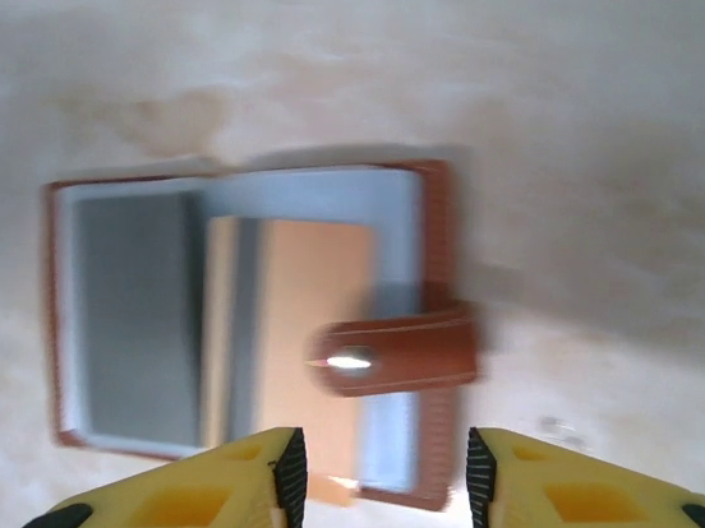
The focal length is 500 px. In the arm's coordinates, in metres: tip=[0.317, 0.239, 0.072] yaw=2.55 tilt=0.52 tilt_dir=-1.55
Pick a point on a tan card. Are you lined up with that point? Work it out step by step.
Tan card: at (314, 263)
Spot straight below the gripper: (440, 387)
Gap right in the picture ~ -0.039 m
Gap up in the picture ~ 0.033 m
Picture right, in the arm's axes = (cos(yaw), sin(yaw)) = (cos(2.55), sin(2.55)) = (-0.830, 0.558)
Picture up, in the arm's axes = (-sin(yaw), cos(yaw)) = (-0.558, -0.830)
Move = gap right * picture right + gap up * picture up = -0.039 * (-0.830, 0.558) + 0.033 * (-0.558, -0.830) = (0.014, -0.049) m
New position = tip + move = (0.317, 0.239) + (0.014, -0.049) = (0.331, 0.190) m
Length of the move = sqrt(0.014**2 + (-0.049)**2) = 0.051 m
Lined up (within 0.02 m)? 0.051 >= 0.02, so no
